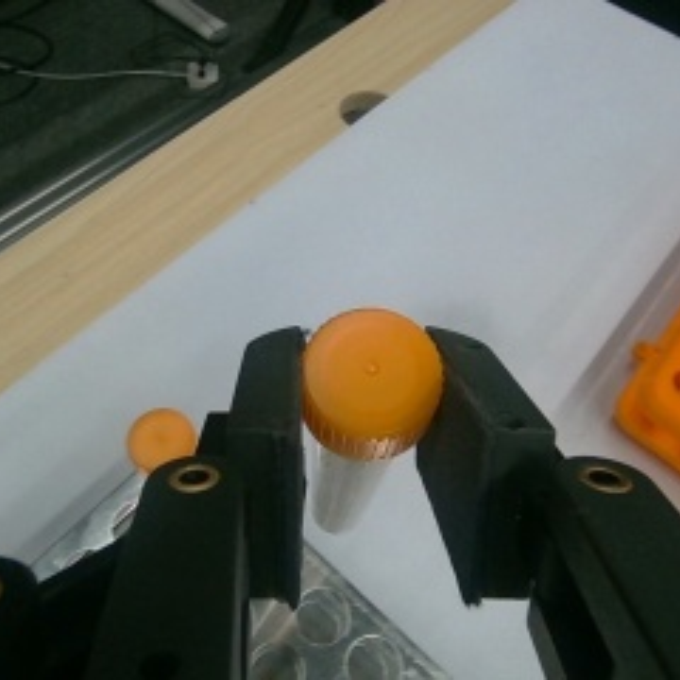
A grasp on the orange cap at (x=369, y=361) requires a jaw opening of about 2 cm.
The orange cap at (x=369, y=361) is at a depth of 9 cm.
